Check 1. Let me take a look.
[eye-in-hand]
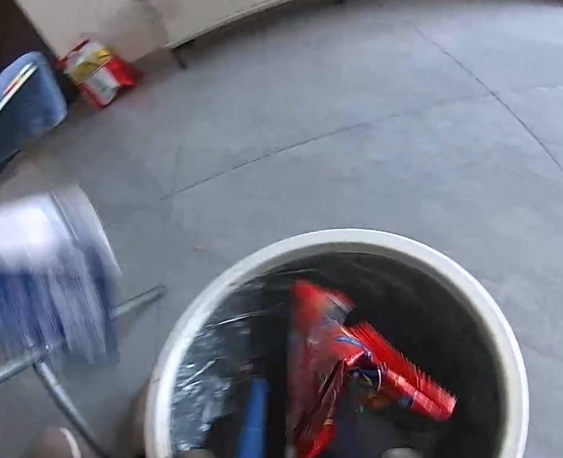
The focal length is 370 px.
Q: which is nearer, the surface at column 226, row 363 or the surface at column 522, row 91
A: the surface at column 226, row 363
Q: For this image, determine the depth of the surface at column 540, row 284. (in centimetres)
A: 41.3cm
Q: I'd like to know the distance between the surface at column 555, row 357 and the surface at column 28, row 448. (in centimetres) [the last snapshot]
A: 96.3cm
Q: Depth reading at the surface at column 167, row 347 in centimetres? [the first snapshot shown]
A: 25.1cm
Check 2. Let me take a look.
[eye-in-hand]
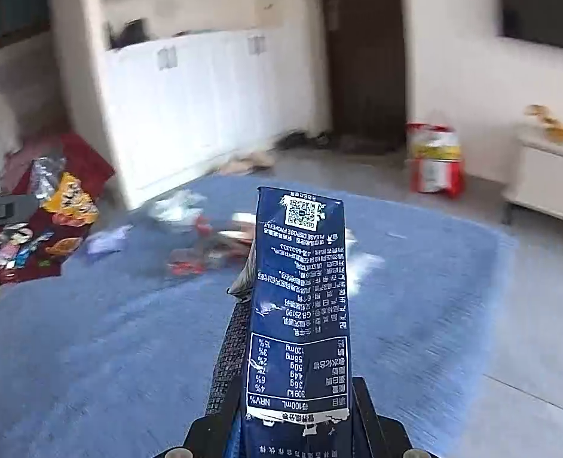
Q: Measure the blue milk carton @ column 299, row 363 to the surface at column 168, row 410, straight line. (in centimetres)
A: 21.1cm
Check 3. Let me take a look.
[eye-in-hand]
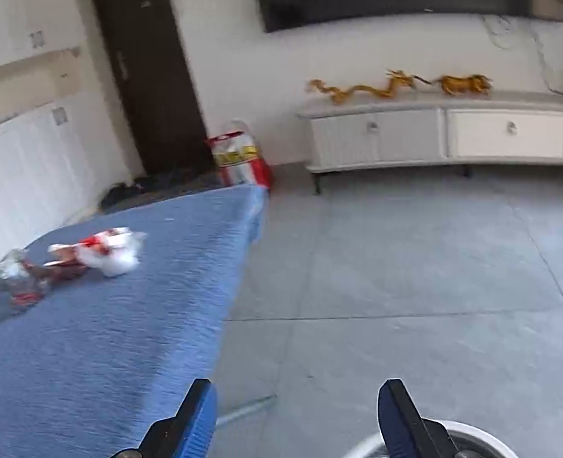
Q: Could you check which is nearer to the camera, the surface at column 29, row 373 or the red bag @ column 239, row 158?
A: the surface at column 29, row 373
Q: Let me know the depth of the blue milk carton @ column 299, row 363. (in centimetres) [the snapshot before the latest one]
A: 9.4cm
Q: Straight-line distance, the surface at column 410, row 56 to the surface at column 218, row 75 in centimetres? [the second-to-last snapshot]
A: 120.6cm
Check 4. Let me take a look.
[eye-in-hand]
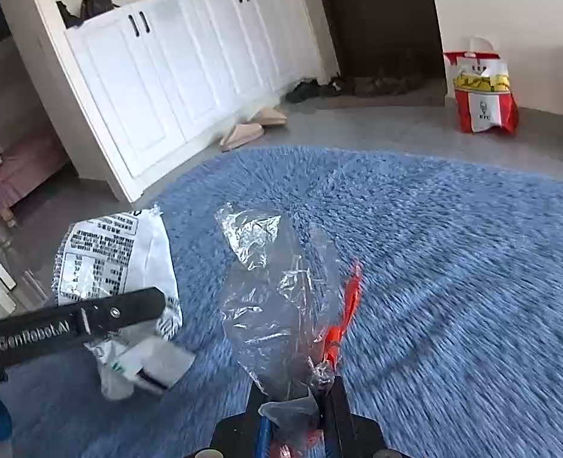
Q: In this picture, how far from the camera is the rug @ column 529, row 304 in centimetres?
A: 15.4cm
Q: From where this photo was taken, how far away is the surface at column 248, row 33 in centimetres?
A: 206.3cm
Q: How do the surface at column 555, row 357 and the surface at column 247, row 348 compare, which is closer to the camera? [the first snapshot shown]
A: the surface at column 247, row 348
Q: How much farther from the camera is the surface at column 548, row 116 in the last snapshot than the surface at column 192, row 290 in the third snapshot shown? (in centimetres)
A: 88.9cm
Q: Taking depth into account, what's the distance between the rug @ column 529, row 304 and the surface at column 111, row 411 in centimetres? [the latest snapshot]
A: 23.6cm
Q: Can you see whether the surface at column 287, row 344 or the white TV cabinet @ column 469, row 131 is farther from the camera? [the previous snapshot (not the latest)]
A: the white TV cabinet @ column 469, row 131
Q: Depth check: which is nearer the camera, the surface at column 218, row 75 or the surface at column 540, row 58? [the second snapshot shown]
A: the surface at column 540, row 58
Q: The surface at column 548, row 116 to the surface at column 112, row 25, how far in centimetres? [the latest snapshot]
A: 200.8cm
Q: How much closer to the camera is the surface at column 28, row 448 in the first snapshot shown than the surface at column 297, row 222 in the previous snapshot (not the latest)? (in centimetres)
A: 97.4cm
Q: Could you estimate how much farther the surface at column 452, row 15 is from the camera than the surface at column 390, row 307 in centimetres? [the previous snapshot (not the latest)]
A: 48.4cm
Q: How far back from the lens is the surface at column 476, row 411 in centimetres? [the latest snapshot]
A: 12.3cm
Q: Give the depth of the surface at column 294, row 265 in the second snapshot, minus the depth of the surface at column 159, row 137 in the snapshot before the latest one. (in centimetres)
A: -272.1cm
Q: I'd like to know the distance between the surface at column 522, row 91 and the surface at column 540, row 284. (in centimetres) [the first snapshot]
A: 51.8cm
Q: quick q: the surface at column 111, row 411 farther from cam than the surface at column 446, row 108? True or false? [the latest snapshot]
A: false
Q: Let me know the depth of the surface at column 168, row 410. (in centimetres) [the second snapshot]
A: 25.2cm
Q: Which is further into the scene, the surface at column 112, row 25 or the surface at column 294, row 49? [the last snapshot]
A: the surface at column 294, row 49
